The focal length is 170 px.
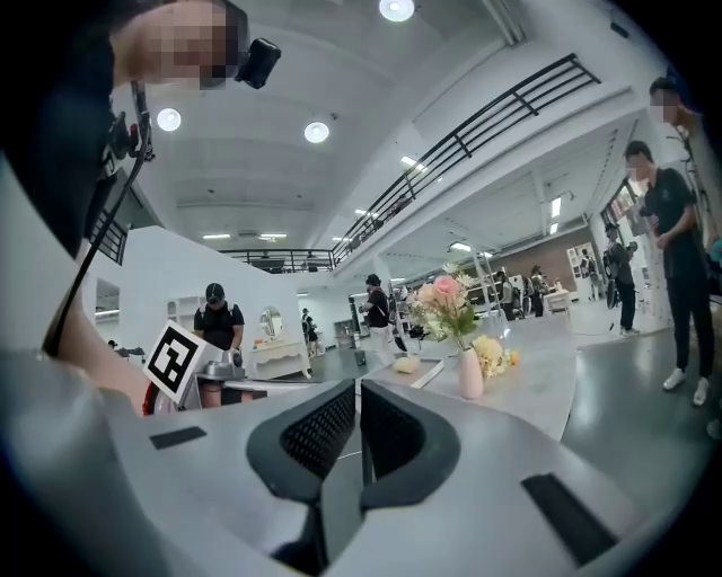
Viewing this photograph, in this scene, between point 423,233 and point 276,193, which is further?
point 276,193

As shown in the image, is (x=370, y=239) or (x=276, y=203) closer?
(x=370, y=239)

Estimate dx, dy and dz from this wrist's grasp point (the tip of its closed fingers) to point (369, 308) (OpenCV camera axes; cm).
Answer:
(12.8, 14.7, 233.6)

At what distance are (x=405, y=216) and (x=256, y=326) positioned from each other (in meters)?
3.429

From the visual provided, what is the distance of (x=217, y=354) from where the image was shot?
0.519 feet

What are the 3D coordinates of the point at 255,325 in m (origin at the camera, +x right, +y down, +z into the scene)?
(-1.958, 0.571, 2.853)

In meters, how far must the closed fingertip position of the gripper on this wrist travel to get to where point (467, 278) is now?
0.293

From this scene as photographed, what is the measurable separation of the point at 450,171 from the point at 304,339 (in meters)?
4.002

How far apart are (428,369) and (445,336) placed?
0.981 ft

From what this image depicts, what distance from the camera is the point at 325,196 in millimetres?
4899

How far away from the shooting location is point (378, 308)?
2.445 m

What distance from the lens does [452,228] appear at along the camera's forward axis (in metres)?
3.180

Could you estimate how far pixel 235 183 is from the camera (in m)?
3.480

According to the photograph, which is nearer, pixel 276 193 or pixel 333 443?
pixel 333 443

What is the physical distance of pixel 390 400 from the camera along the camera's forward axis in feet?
0.256

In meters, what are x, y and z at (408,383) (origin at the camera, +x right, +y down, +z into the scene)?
(0.151, 0.282, 0.493)

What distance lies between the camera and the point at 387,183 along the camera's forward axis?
415.6cm

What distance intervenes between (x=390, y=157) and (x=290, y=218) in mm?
3778

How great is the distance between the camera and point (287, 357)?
9.743 ft

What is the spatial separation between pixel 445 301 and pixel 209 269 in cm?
362.4

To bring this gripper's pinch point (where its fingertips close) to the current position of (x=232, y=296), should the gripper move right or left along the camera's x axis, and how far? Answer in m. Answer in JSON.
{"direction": "left", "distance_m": 2.325}

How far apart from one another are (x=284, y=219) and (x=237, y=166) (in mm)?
2390

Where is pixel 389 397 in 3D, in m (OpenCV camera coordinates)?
(0.015, 0.054, 0.082)

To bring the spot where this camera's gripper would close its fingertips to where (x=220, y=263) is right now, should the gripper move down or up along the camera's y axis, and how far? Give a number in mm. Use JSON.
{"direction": "up", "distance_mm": 645}

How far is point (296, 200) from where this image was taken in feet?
15.714

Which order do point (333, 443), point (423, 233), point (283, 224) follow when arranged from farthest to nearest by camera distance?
point (283, 224), point (423, 233), point (333, 443)

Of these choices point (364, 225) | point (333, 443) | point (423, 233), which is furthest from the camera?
point (364, 225)
